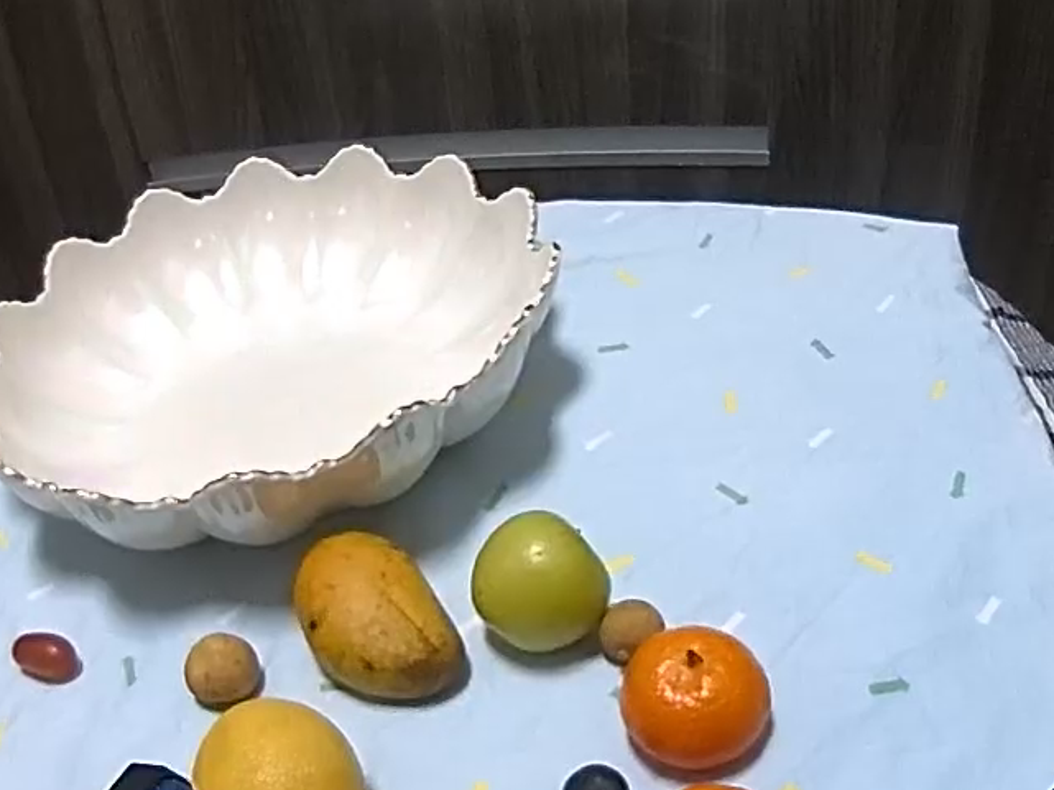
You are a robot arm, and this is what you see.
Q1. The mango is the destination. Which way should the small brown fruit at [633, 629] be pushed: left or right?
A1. left

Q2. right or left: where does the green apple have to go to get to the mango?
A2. left

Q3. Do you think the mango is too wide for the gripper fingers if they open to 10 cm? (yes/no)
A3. no

